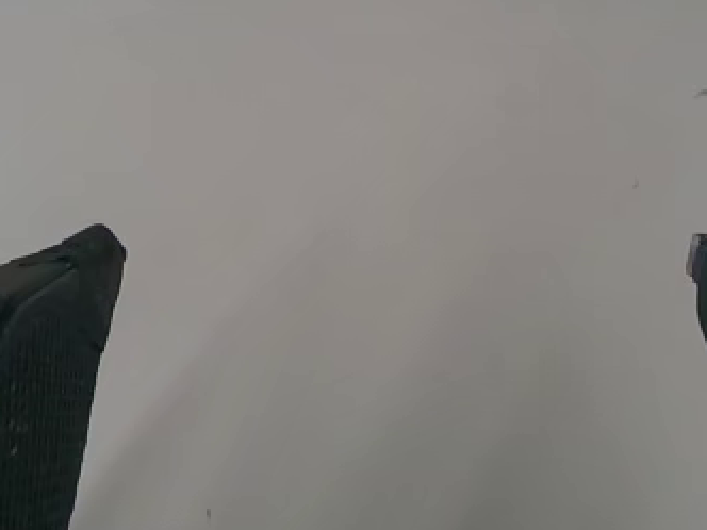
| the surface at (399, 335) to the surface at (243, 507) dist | 5.1 cm |
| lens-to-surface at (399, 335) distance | 19.0 cm |
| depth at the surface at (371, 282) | 19.9 cm |
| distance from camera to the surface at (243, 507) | 16.5 cm |
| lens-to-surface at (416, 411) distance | 17.9 cm |
